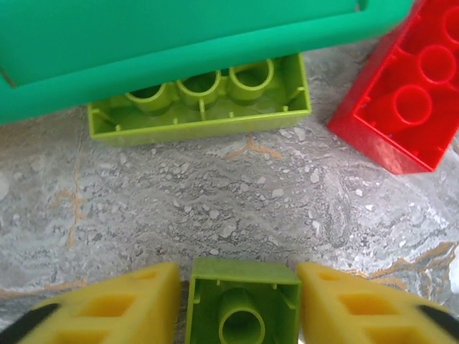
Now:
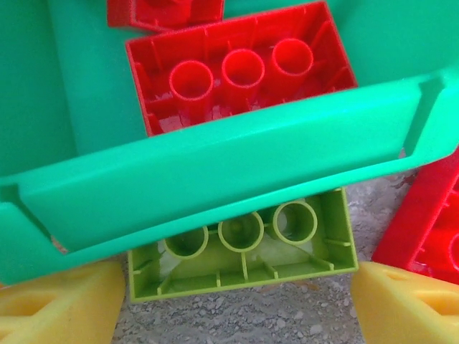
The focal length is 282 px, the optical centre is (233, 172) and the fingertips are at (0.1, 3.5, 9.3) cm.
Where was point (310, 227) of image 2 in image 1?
[266, 73]
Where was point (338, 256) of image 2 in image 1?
[293, 100]
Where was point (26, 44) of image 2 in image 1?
out of view
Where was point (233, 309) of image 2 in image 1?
[198, 174]
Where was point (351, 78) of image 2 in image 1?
out of view
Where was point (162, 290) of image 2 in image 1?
[120, 128]
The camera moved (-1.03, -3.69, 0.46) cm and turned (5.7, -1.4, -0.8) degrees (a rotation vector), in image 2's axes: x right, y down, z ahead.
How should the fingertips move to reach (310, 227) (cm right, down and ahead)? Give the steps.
Same point in image 1: (266, 73)
Lens distortion: small
With the camera's turn undone = (266, 73) rotated by (-5.7, 1.4, 0.8) degrees = (273, 104)
Parallax in y = 104 - 227 = -123 px
Pixels from centre = 104 - 172 = -68 px
Depth = (focal length × move down - pixels from centre × move ahead) / parallax = (282 × (-3.69) - (-68) × 0.46) / (-123) = (-1040.58 - (-31.28)) / (-123) = -1009.3 / (-123) = 8.2 cm
Right of the camera = (x - centre x) × depth / focal length = (310 - 233) × 8.2 / 282 = 2.2 cm
Down from the camera = (y - centre y) × depth / focal length = (227 - 172) × 8.2 / 282 = 1.6 cm
Offset = (right, down, depth) - fingertips = (2.2, 1.6, 8.2) - (0.1, 3.5, 9.3) = (2.1, -1.9, -1.1) cm
Between the fingers? no
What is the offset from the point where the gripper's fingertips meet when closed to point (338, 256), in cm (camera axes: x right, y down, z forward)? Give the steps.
Same point in image 1: (293, 100)
Lens distortion: small
With the camera's turn undone = (293, 100) rotated by (-5.7, 1.4, 0.8) degrees = (300, 130)
Parallax in y = 130 - 256 = -126 px
Pixels from centre = 130 - 172 = -42 px
Depth = (focal length × move down - pixels from centre × move ahead) / parallax = (282 × (-3.69) - (-42) × 0.46) / (-126) = (-1040.58 - (-19.32)) / (-126) = -1021.26 / (-126) = 8.1 cm
Right of the camera = (x - centre x) × depth / focal length = (338 - 233) × 8.1 / 282 = 3.0 cm
Down from the camera = (y - centre y) × depth / focal length = (256 - 172) × 8.1 / 282 = 2.4 cm
Offset = (right, down, depth) - fingertips = (3.0, 2.4, 8.1) - (0.1, 3.5, 9.3) = (2.9, -1.1, -1.2) cm
Between the fingers? maybe
